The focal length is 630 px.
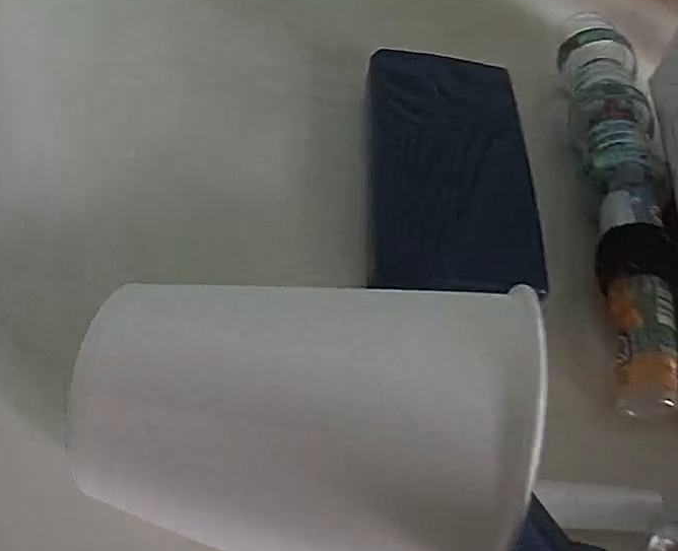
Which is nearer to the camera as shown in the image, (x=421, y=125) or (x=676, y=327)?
(x=676, y=327)

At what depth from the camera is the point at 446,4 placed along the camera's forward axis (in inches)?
10.11

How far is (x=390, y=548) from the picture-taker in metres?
0.100

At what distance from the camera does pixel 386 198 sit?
0.574ft

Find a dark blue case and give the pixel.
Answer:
[448,173]

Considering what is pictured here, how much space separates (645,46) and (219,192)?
8.44 inches

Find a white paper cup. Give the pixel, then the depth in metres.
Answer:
(306, 446), 0.105 metres

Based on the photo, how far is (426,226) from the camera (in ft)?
0.564

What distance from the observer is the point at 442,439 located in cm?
9.9

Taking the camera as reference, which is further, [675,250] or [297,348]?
[675,250]

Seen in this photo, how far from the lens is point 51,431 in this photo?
0.154 metres

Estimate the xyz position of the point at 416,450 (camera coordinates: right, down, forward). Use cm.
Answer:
(1.3, 2.8, 10.0)

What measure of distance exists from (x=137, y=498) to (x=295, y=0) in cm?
21.2

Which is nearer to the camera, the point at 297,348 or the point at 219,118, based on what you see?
the point at 297,348

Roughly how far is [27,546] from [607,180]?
19.8cm

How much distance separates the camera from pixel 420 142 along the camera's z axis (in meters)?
0.186

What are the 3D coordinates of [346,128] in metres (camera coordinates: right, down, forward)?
(0.004, -0.051, 0.215)

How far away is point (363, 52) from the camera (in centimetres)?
23.6

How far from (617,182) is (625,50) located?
0.067 m
